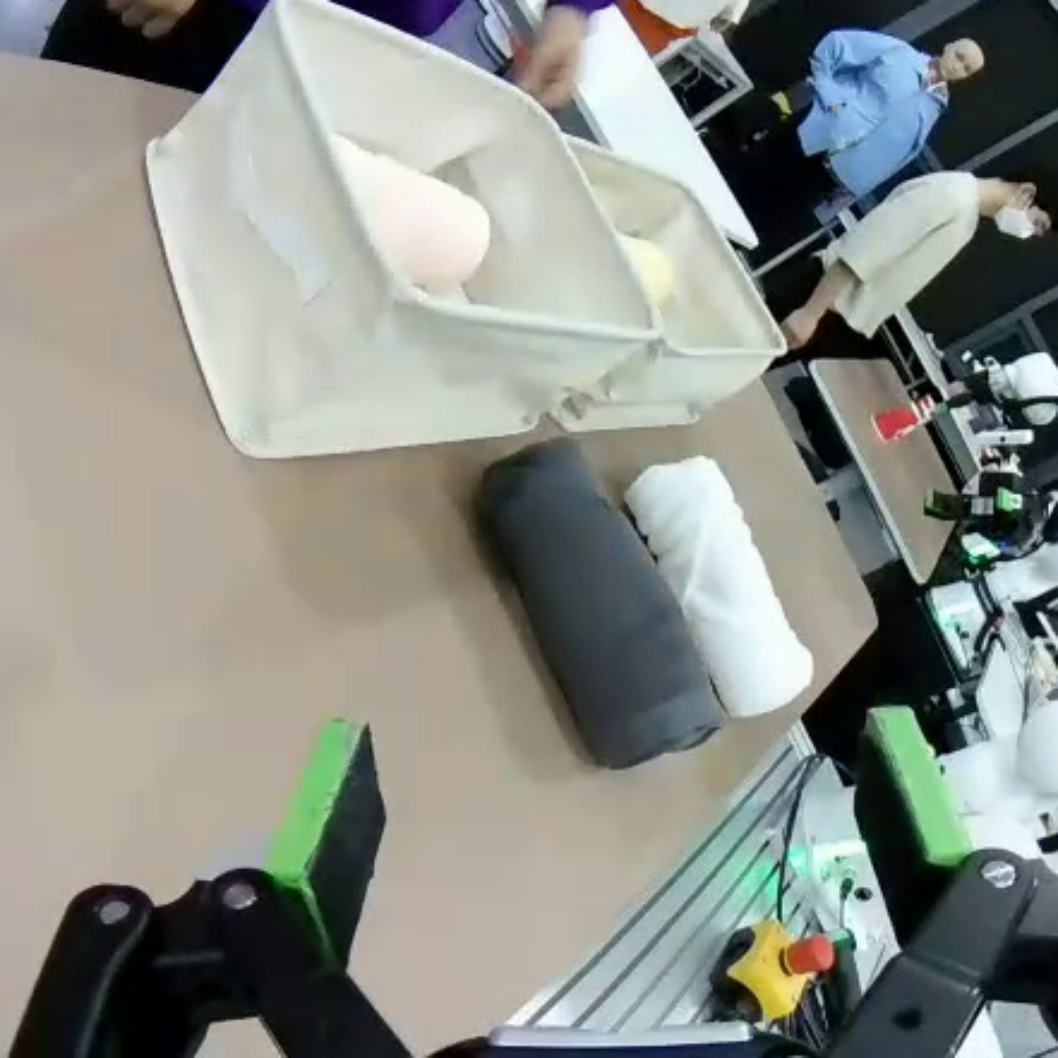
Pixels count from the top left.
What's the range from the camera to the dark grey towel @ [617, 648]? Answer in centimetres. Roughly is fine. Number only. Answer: 50
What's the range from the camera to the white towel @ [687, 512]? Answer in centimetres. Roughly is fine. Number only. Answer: 67
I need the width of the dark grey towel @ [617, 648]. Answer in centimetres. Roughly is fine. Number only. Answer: 8
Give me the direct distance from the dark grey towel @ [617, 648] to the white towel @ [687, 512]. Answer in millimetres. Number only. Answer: 189
